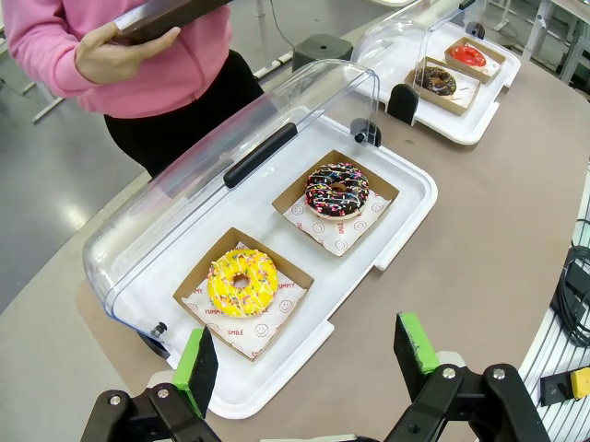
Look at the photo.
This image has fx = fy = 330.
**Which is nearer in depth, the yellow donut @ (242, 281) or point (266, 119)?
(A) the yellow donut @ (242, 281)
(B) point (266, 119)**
B

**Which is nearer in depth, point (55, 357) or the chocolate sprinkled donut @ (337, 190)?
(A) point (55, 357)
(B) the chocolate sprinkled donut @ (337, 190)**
B

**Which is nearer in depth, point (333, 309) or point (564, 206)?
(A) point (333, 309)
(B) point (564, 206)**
A

